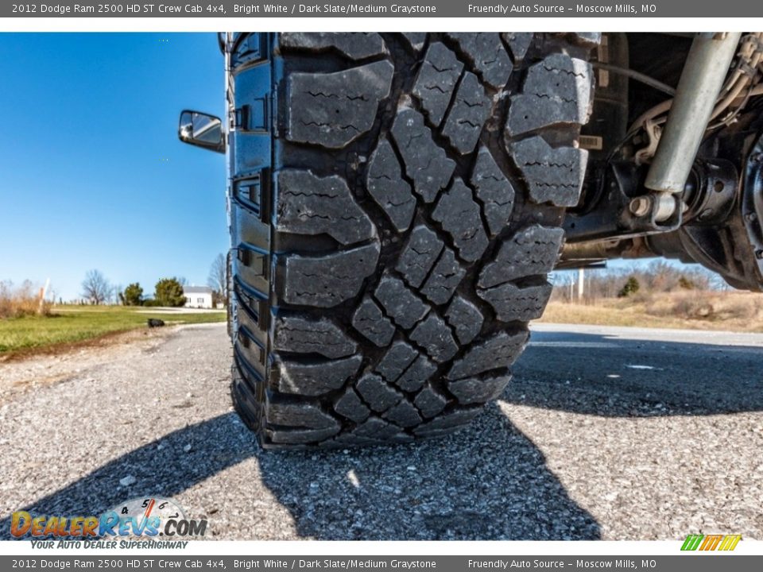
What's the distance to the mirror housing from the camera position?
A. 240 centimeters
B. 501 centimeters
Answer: A. 240 centimeters
